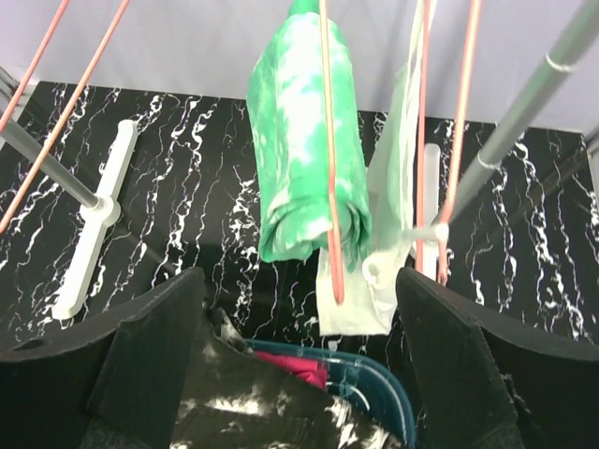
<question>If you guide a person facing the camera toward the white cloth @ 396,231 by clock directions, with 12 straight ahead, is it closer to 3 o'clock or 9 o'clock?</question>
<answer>9 o'clock.</answer>
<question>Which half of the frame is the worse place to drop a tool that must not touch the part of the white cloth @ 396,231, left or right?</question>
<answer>Right.</answer>
